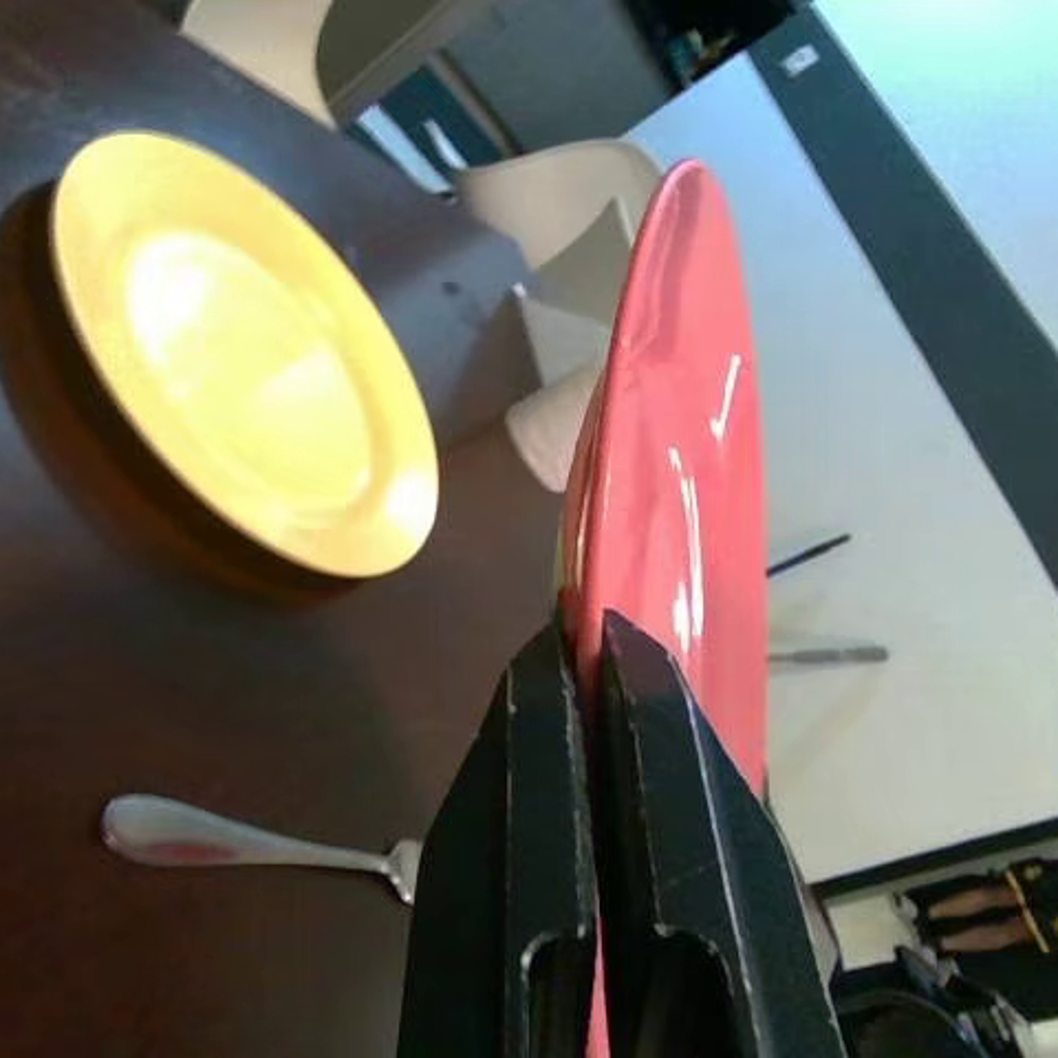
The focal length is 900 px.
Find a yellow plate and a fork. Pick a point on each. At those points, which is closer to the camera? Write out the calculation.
Yellow plate: pixel (241, 353), depth: about 39.2 cm
Fork: pixel (256, 840), depth: about 28.0 cm
Comparison: 28.0 < 39.2
Closer to the camera: fork
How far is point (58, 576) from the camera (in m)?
0.26
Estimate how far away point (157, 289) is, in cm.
36.0
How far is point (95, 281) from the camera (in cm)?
32.0
